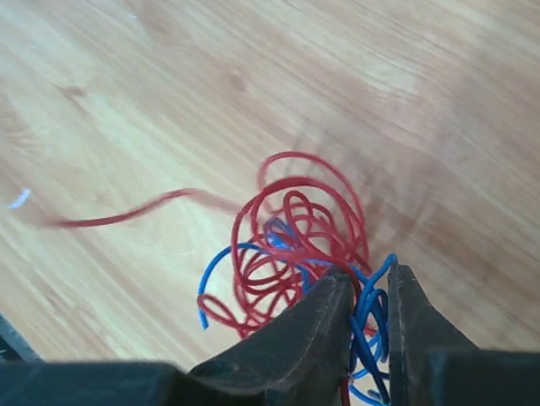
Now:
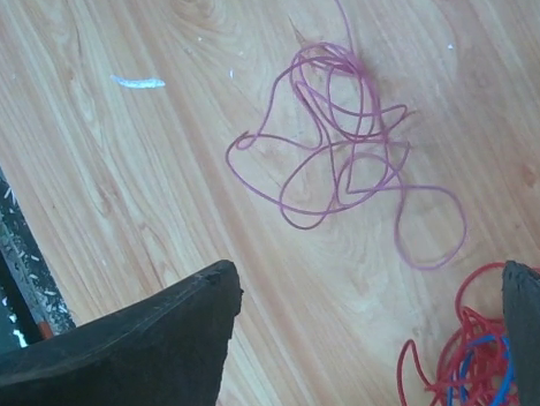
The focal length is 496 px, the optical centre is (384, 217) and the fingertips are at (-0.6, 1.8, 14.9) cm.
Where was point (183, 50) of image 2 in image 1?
[22, 155]
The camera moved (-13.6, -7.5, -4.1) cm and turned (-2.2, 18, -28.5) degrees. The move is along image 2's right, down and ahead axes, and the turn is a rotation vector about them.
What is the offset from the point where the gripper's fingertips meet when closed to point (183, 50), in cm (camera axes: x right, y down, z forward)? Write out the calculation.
Same point in image 1: (22, 155)
Lens distortion: small
Without the rotation = (22, 155) rotated by (2.2, -18, 28.5) degrees = (-181, -162)
Disparity in x = -181 - 183 = -364 px
Pixels from centre = -181 - 384 = -565 px
Depth = (focal length * move right - pixels from centre * move ahead) / disparity = (496 * (-13.6) - (-565) * (-4.1)) / (-364) = (-6745.6 - 2316.5) / (-364) = -9062.1 / (-364) = 24.9 cm
Right of the camera: about -10.2 cm
Down from the camera: about -8.5 cm
Offset = (right, down, depth) - fingertips = (-10.2, -8.5, 24.9) - (-0.6, 1.8, 14.9) = (-9.6, -10.3, 10.0) cm
Between the fingers? no
